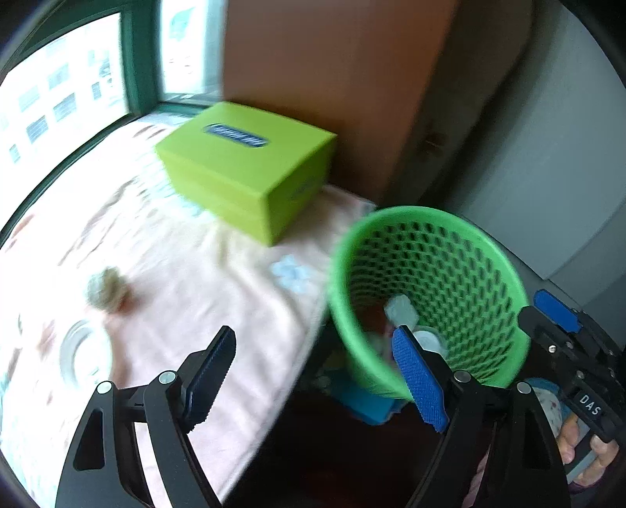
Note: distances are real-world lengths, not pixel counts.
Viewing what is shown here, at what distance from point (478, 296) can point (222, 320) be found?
14.28 inches

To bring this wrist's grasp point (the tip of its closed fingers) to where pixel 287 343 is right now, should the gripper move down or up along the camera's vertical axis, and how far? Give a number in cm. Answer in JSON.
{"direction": "down", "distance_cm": 3.9}

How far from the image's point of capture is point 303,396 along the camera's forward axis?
39.0cm

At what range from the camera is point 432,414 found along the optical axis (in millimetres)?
63

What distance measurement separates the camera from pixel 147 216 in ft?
0.931

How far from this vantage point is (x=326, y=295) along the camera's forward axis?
25.7 cm

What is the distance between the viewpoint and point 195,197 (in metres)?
0.290

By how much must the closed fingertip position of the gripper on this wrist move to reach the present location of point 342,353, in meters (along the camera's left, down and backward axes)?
(-0.055, 0.126, -0.287)

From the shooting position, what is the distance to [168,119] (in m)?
0.468

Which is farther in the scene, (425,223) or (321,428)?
(321,428)

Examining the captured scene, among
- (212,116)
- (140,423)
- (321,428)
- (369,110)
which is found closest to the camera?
(140,423)

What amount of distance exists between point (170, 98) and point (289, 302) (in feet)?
2.437

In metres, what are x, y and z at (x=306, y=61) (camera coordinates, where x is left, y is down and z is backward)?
(0.008, -0.254, -0.220)

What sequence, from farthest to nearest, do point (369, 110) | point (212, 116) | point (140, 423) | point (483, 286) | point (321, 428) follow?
point (321, 428)
point (483, 286)
point (212, 116)
point (369, 110)
point (140, 423)

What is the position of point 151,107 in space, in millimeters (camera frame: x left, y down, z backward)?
(500, -491, -498)

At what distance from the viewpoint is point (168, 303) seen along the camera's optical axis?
0.224 metres

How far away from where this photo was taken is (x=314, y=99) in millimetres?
260

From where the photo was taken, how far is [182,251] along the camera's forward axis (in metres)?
0.262

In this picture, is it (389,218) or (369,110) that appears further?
(389,218)

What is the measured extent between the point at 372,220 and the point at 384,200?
7.6 centimetres

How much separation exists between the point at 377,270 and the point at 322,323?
6.84 inches

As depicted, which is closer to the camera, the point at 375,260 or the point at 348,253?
the point at 348,253

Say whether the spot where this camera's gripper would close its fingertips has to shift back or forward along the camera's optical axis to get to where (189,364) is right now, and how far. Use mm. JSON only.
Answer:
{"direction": "back", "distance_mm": 54}

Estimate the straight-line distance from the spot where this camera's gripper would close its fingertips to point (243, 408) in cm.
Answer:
12.2

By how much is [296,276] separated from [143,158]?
0.407 metres

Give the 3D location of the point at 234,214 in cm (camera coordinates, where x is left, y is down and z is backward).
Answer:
(8.9, -5.9, -26.2)

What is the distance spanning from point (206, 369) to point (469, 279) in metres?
0.385
